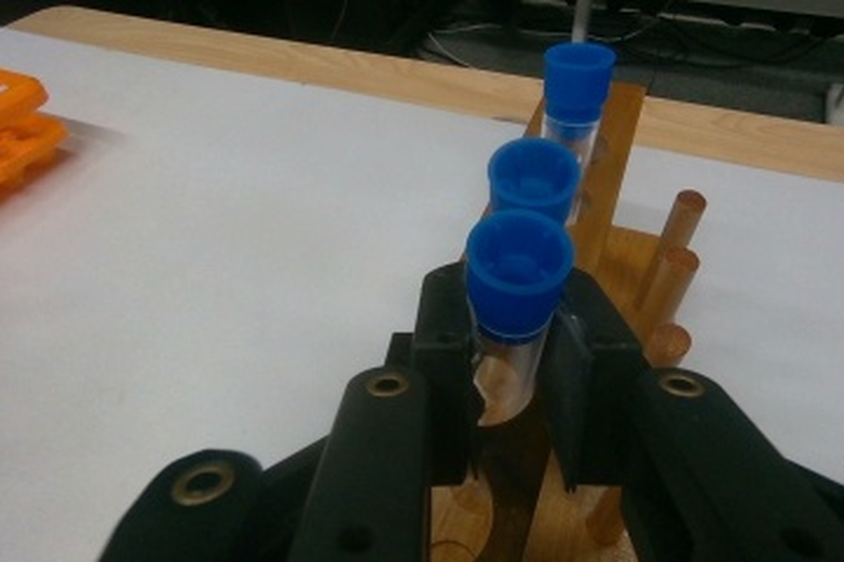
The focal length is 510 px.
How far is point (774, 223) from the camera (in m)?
0.256
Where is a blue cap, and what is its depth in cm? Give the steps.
Pixel: (519, 268)
Opposite edges: (520, 211), (520, 343)
Size in pixels = 343 - 211 = 132 px
Real size ≈ 1.9 cm
Depth = focal length × real size / size in pixels = 510 × 1.9 / 132 = 7.3 cm
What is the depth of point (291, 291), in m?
0.240
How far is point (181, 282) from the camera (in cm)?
24.7
